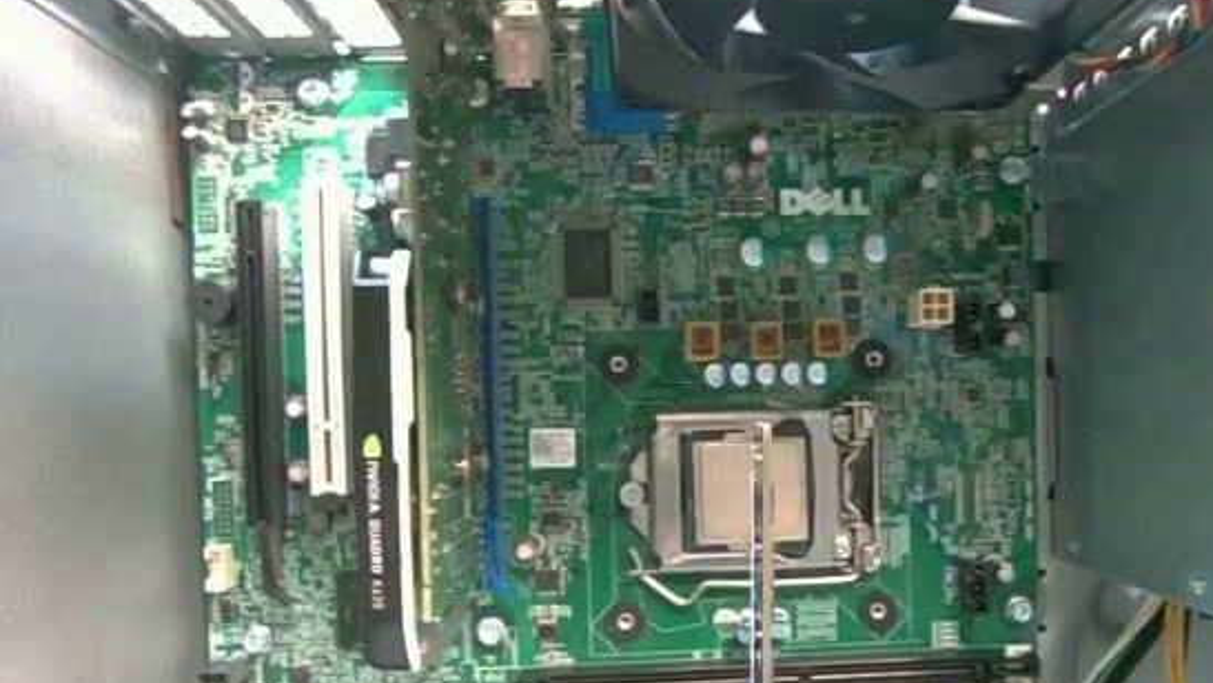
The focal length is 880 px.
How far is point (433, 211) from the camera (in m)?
0.192
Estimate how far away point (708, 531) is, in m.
0.254
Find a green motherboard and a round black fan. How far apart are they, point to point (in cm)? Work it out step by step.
Green motherboard: pixel (637, 284), depth ≈ 25.5 cm
Round black fan: pixel (750, 1), depth ≈ 16.5 cm
Gap in the image plane ≈ 4.7 cm
Depth gap = 25.5 - 16.5 = 9.0 cm
Total distance = √(gap in the image plane² + depth gap²) = √(4.7² + 9.0²) = 10.2 cm
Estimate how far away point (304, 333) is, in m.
0.243
